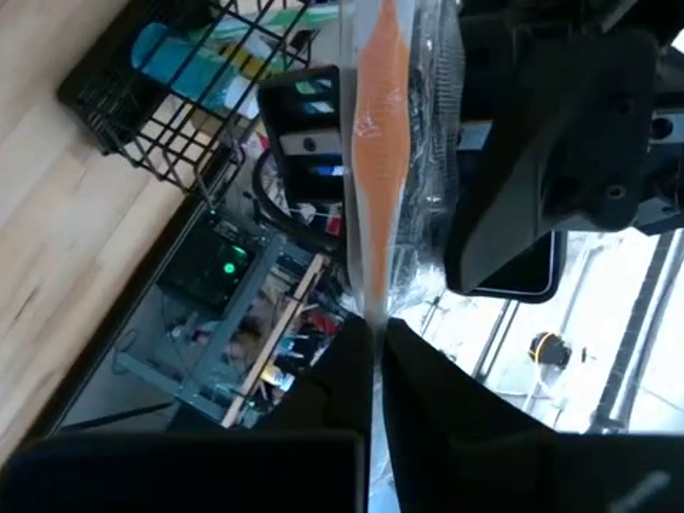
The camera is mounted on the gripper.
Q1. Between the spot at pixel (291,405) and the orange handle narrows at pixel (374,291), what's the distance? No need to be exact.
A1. approximately 4 centimeters

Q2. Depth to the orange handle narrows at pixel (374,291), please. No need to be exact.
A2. approximately 10 centimeters

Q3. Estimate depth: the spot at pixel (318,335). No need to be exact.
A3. approximately 350 centimeters

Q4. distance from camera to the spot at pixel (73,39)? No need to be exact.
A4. approximately 27 centimeters

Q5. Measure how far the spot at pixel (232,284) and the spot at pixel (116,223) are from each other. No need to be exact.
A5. approximately 264 centimeters

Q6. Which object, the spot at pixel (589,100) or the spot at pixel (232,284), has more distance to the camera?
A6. the spot at pixel (232,284)

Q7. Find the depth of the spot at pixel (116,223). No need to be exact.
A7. approximately 43 centimeters

